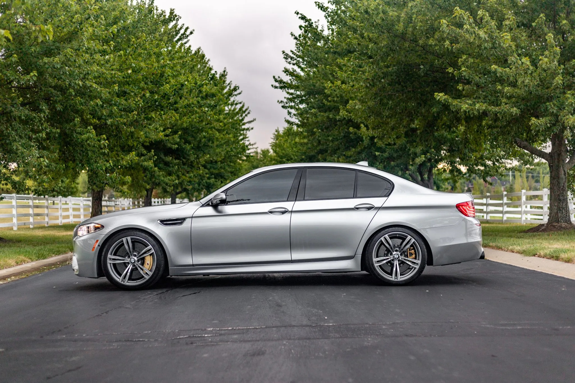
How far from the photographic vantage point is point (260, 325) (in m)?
5.44

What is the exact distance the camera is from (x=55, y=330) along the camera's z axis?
5.48 meters

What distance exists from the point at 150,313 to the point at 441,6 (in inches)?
575

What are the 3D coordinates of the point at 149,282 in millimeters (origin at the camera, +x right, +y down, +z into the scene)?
(-1765, 1171, 7582)

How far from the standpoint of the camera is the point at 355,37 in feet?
68.2

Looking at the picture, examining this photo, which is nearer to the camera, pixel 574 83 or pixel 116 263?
pixel 116 263

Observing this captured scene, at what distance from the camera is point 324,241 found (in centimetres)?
756

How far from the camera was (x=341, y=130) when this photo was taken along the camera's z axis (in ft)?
92.1

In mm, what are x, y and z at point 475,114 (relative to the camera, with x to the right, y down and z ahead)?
(4717, -1942, 14852)

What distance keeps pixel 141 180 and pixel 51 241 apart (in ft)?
42.2

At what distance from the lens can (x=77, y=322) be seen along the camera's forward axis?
581 cm

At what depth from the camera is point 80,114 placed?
16297mm

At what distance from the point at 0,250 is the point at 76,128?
377cm

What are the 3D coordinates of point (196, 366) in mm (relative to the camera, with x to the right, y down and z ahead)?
(-640, 1237, 4180)

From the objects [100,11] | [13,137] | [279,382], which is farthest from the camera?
[100,11]

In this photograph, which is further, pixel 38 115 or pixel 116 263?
pixel 38 115

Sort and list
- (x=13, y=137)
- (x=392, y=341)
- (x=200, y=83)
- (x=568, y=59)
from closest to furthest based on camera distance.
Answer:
(x=392, y=341) < (x=13, y=137) < (x=568, y=59) < (x=200, y=83)

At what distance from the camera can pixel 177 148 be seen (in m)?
27.3

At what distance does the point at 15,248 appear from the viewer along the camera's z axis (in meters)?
14.4

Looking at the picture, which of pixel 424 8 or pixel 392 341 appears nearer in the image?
pixel 392 341

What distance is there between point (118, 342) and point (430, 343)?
8.41ft

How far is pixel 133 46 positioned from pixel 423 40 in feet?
41.9

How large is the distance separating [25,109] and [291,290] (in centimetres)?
957
